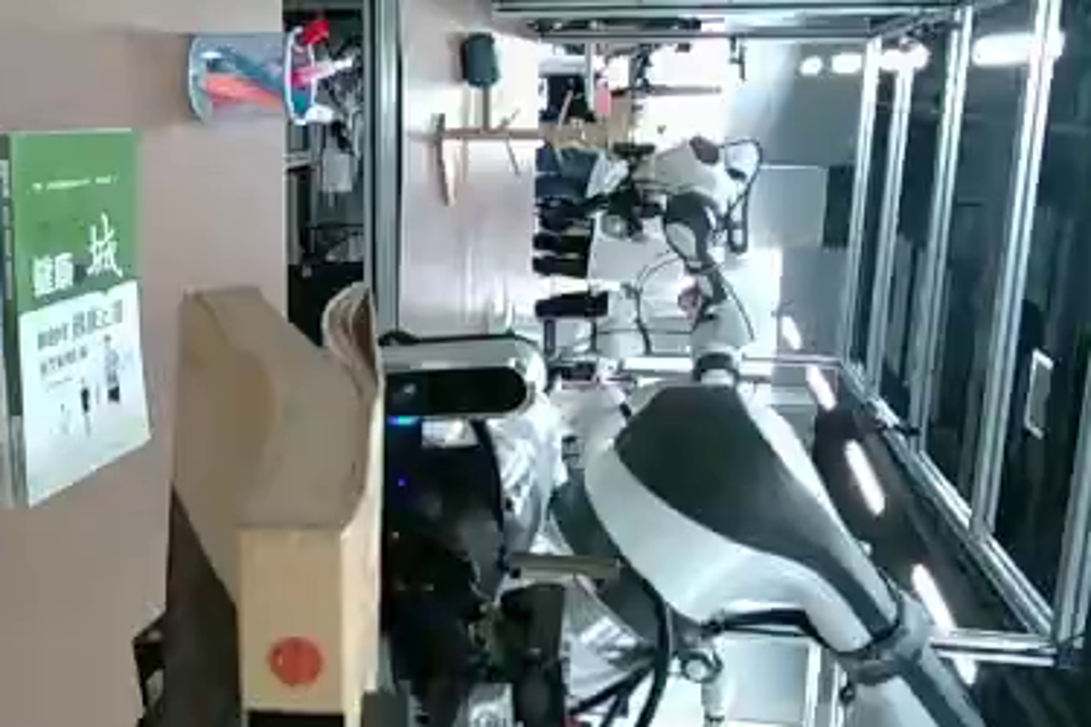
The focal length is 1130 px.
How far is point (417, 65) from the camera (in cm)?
204.4
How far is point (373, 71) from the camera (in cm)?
186.4
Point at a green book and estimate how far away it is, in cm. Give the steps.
Position in the image: (68, 181)
Edges: (64, 131), (81, 477)
Span in pixels = sqrt((81 - 64)^2 + (477 - 131)^2) = 346 px
Real span: about 23.6 cm
Depth = focal length * real span / span in pixels = 1130 * 23.6 / 346 = 77.1 cm
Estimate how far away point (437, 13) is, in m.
2.23
